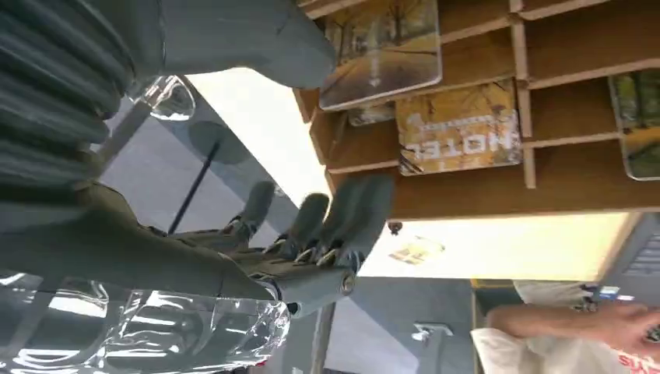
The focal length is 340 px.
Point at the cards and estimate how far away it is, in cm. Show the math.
Position in the image: (459, 128)
Edges: (398, 135), (518, 121)
Size in the image = √((518 − 398)² + (135 − 121)²) = 121 px
Real size ≈ 5.3 cm
Distance from the camera = focal length × real size / size in the image = 340 × 5.3 / 121 = 14.9 cm
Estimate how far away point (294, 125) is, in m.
0.33
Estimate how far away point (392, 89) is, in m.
0.14
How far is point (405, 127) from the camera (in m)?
0.17
